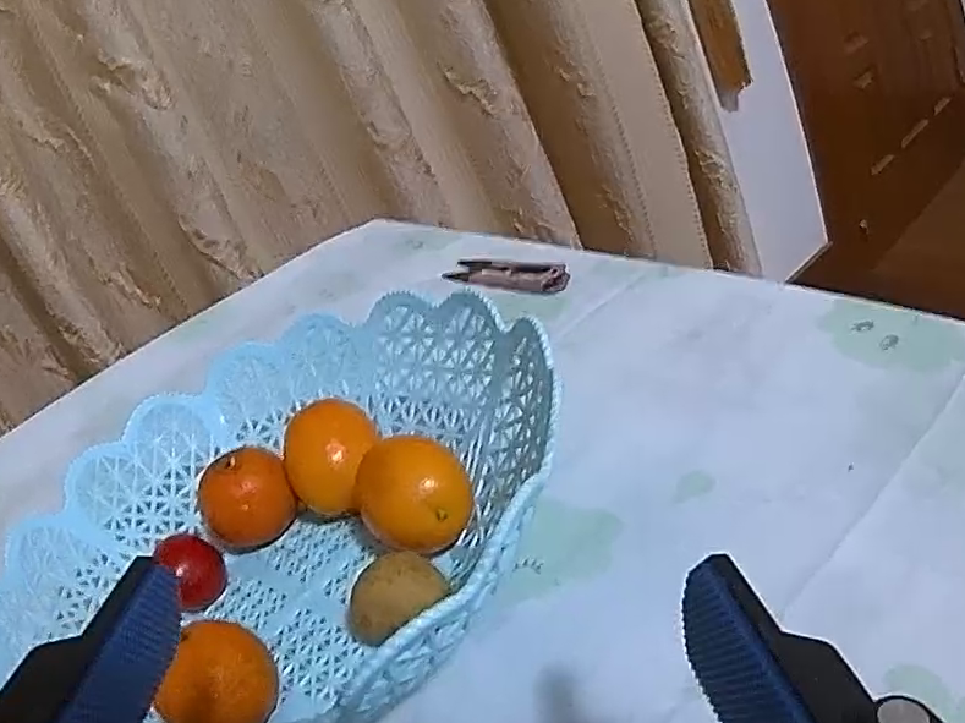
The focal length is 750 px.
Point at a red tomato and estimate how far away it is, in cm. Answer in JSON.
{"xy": [198, 569], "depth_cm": 25.7}
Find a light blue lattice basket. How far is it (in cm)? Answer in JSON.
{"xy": [456, 376], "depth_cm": 26.9}
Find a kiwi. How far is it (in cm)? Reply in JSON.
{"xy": [395, 585], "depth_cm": 20.1}
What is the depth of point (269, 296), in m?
0.540
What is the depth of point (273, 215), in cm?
83.0
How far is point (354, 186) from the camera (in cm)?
84.3
